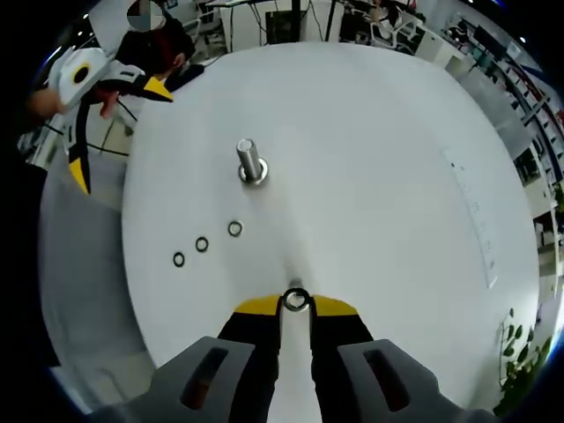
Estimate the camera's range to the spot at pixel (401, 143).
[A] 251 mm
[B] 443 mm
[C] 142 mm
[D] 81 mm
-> [A]
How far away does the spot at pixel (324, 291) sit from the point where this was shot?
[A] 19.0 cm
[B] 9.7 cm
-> [A]
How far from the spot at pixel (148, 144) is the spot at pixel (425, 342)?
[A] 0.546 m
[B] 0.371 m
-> [A]
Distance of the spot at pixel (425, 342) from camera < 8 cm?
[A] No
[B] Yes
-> [A]
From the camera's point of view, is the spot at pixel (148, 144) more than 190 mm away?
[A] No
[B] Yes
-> [B]
